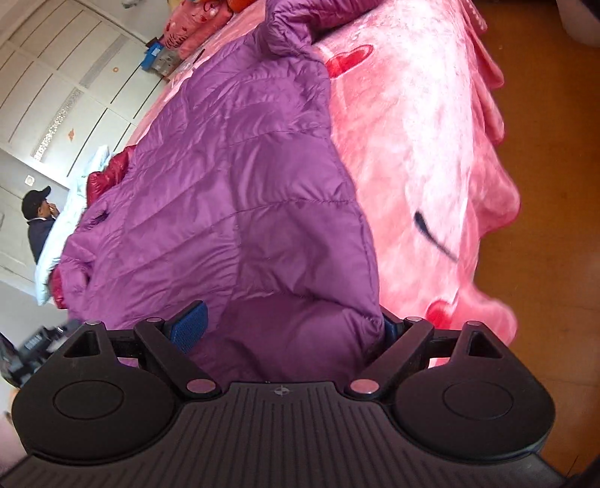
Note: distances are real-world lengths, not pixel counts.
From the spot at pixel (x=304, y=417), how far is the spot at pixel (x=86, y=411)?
0.050 metres

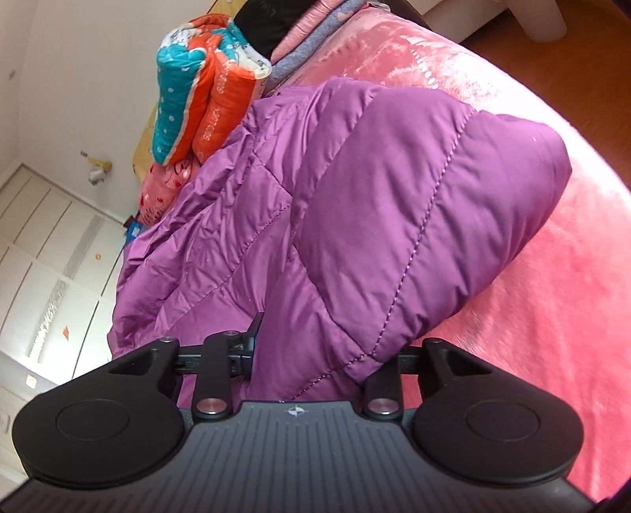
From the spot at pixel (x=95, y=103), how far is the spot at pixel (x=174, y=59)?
1.179 metres

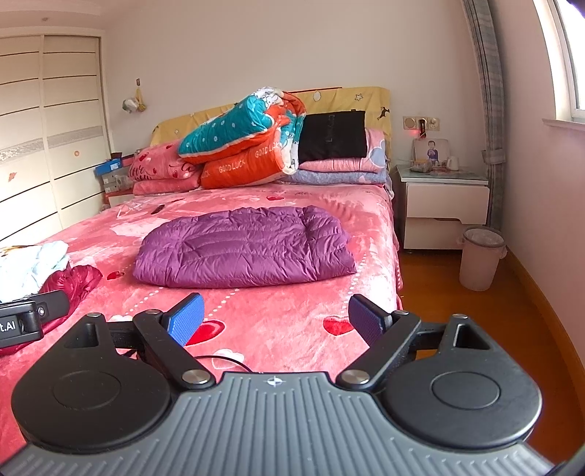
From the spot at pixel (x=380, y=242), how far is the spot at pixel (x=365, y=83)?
1.168 metres

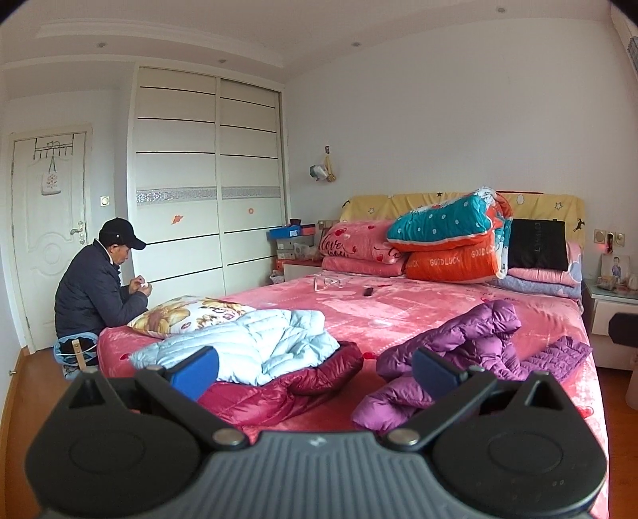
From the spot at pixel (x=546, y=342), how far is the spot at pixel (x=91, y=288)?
1.734 metres

